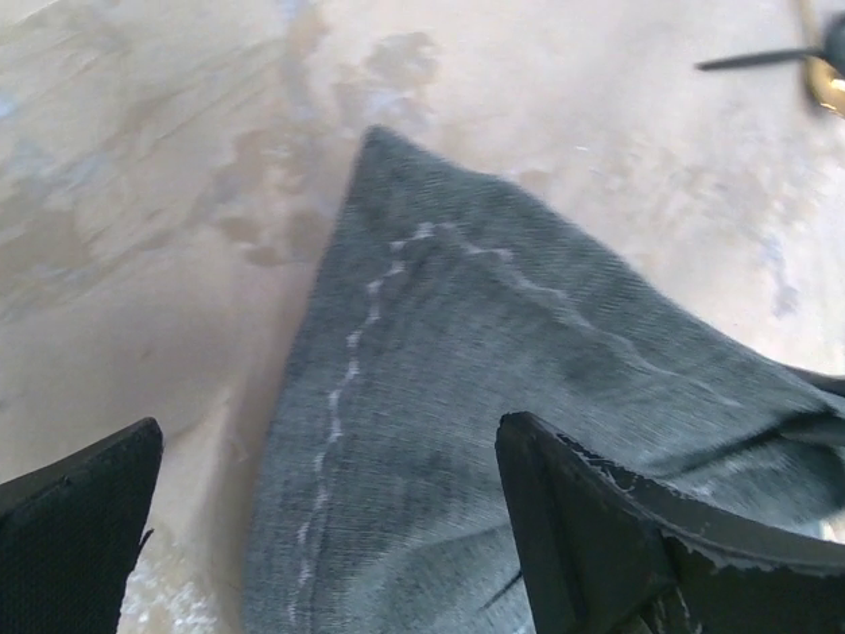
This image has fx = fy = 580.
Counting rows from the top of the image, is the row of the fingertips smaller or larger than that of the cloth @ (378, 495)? Smaller.
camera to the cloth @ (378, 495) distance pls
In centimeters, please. About 19.8cm.
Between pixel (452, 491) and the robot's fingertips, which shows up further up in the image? The robot's fingertips.
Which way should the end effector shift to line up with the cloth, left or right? Right.
